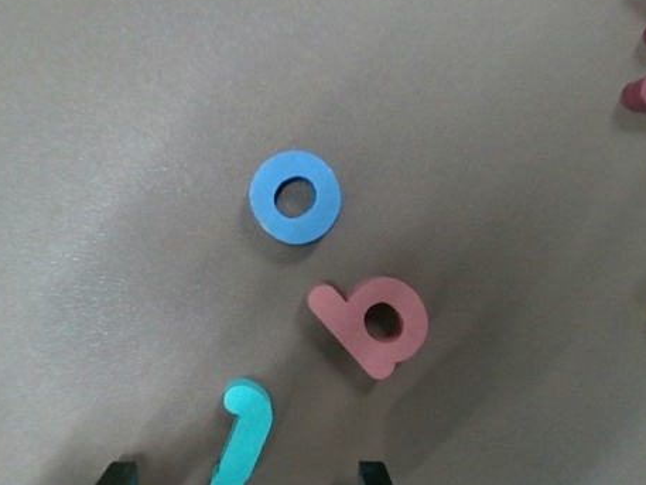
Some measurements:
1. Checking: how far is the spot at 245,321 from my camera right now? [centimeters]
15 centimeters.
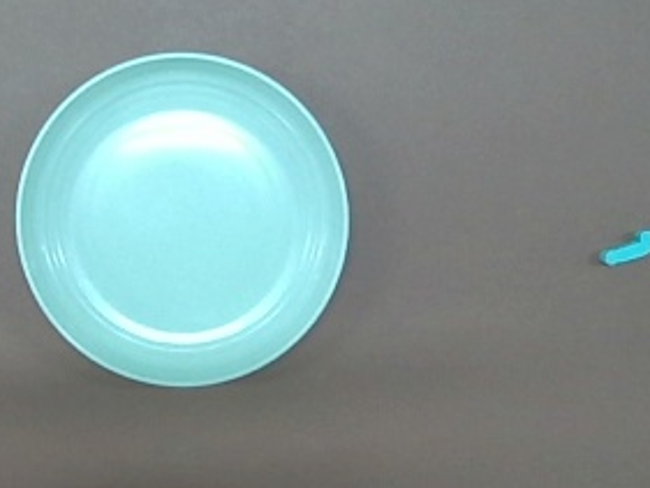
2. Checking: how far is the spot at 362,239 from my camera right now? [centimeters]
57 centimeters.
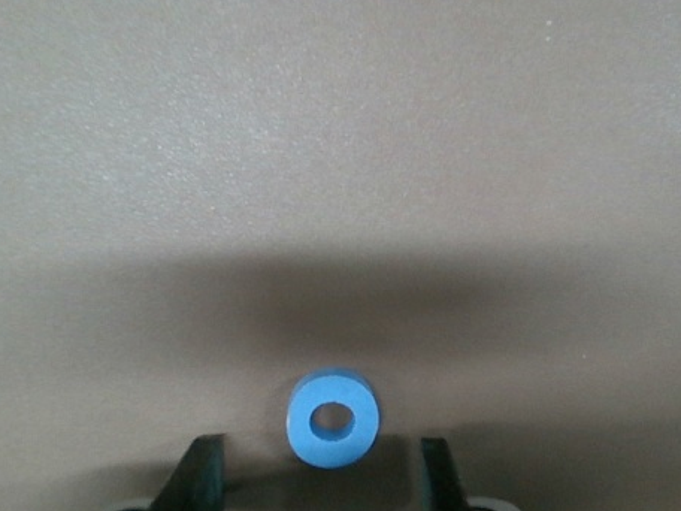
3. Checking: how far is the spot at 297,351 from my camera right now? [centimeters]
16 centimeters.
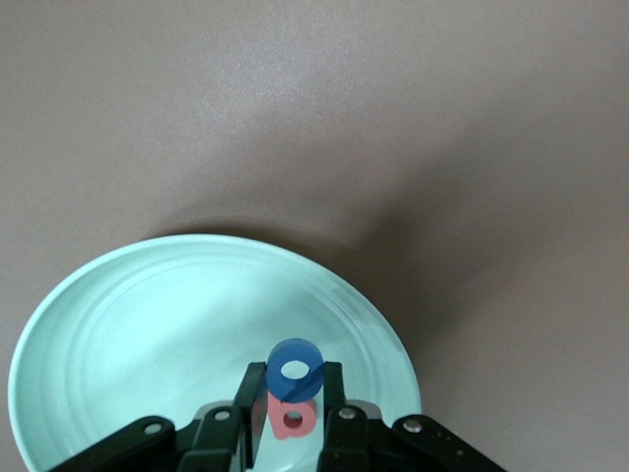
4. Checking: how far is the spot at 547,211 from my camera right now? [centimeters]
18 centimeters.
